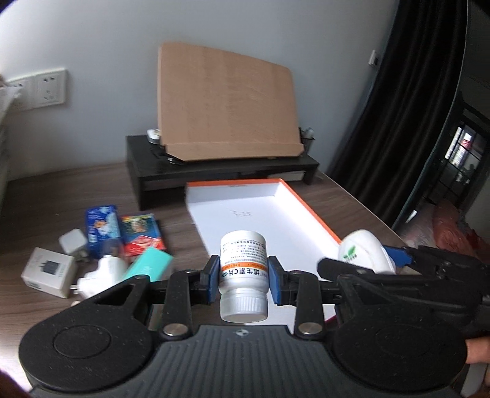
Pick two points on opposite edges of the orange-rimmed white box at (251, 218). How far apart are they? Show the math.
Actual size ≈ 29.9 cm
Edges: (186, 205), (336, 235)
Size in the image = √((336 - 186)² + (235 - 205)²) = 153 px
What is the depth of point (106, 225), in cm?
30.7
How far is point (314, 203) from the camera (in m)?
0.585
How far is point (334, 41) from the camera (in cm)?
62.0
